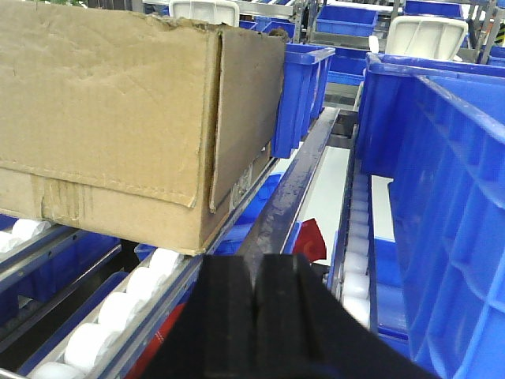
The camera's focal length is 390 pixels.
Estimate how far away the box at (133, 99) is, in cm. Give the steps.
True span ≈ 19.4 cm
Opposite edges: (116, 235), (144, 15)
Apparent span = √((144 - 116)² + (235 - 15)²) = 222 px
Depth = focal length × true span / apparent span = 390 × 19.4 / 222 = 34.1 cm
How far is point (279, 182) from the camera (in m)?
0.505
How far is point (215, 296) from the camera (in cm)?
9.2
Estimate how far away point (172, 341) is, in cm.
7.6
